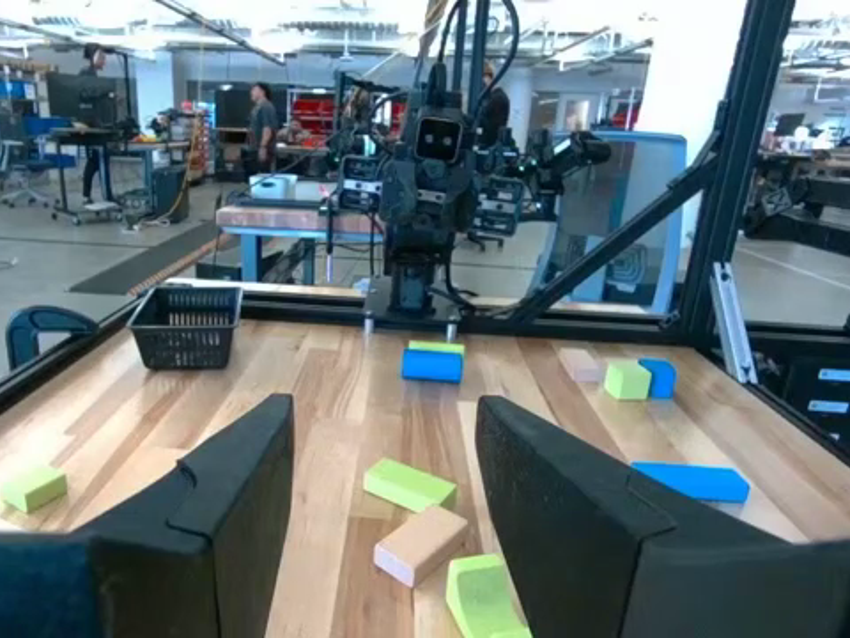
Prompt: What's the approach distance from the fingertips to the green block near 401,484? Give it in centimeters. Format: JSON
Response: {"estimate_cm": 25.6}

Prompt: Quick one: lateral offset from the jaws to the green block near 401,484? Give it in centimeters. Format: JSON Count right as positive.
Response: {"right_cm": 3.0}

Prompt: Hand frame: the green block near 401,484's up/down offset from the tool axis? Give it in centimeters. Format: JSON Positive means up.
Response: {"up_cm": -19.6}

